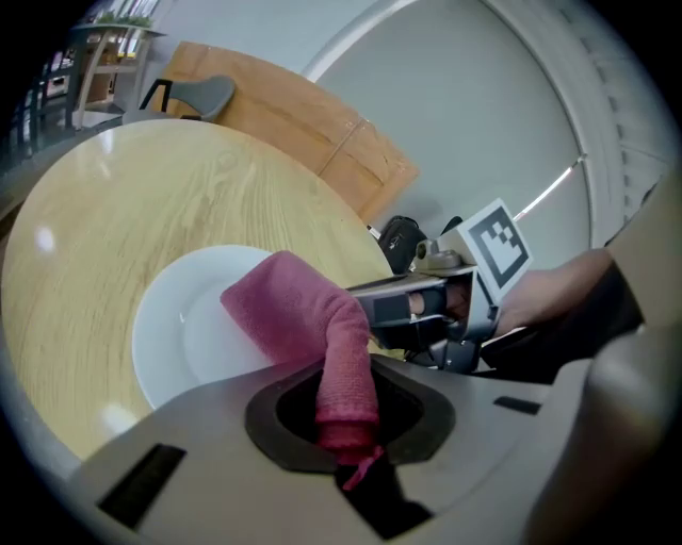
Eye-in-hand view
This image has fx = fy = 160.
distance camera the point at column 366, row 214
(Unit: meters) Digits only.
0.914
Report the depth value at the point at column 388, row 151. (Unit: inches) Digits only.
27.5
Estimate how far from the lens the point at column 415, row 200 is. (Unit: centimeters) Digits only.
103.4
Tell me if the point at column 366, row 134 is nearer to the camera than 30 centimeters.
Nope
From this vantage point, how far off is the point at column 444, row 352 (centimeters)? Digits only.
12.5
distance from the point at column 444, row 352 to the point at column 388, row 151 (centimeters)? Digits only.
91.8
